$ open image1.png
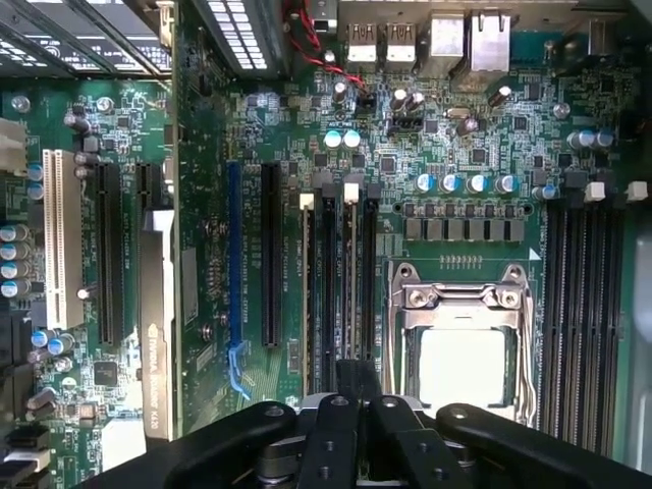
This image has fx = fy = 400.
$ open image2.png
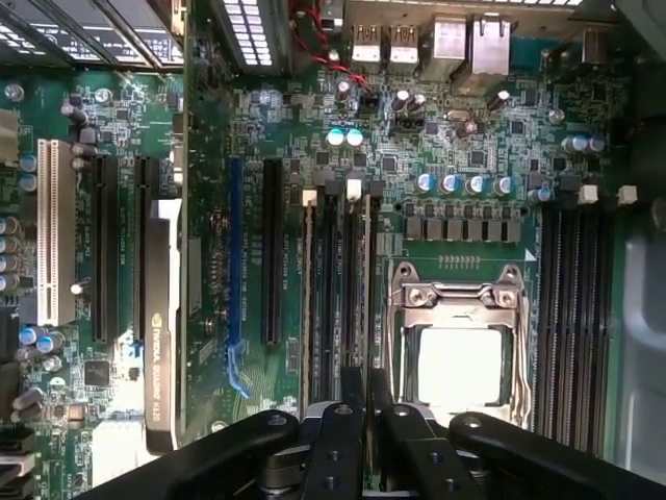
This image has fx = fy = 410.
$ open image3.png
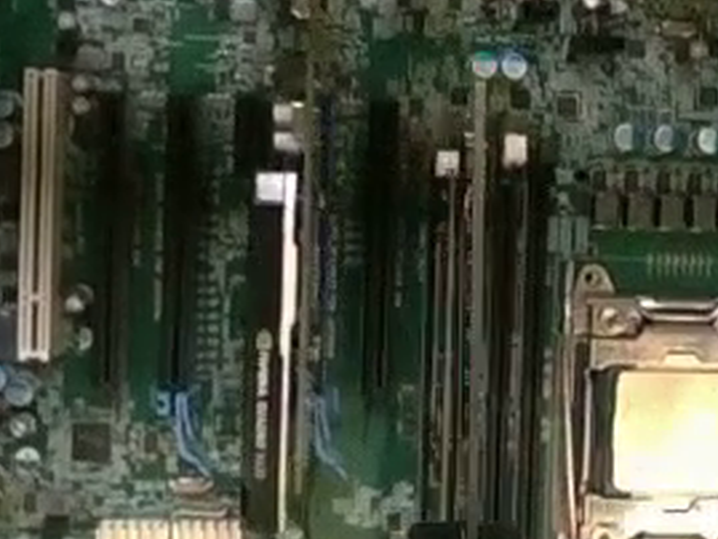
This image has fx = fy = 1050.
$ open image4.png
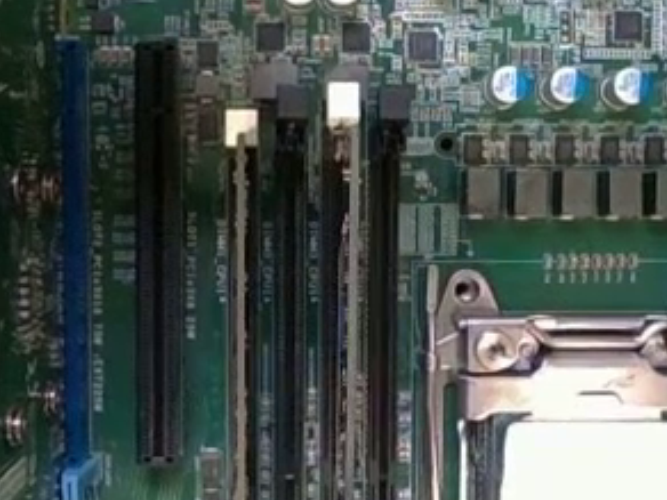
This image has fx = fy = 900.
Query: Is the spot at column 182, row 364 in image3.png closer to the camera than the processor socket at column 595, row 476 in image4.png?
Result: No.
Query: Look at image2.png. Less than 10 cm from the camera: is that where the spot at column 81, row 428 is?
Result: No.
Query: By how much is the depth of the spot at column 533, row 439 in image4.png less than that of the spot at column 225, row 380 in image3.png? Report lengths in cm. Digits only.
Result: 12.7
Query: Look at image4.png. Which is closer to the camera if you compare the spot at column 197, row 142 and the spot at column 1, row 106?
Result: spot at column 1, row 106
